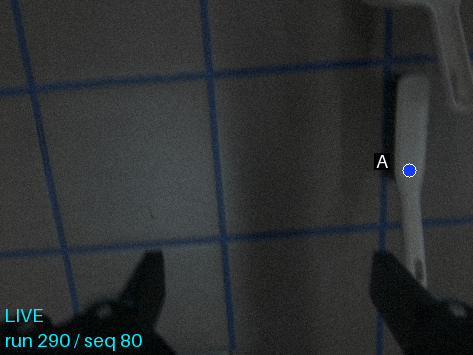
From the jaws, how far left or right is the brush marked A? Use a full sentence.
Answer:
Relative to the jaws, the side-to-side position of the brush marked A is 0.195 m to the right.
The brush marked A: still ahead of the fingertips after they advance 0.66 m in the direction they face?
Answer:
no
